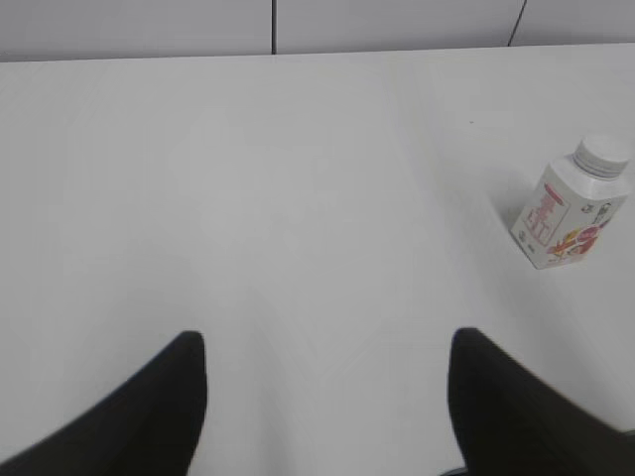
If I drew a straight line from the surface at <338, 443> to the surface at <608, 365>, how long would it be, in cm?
23.5cm.
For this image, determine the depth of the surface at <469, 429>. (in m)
0.106m.
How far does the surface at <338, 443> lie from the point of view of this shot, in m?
0.348m.
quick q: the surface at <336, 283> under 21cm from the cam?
Nope.
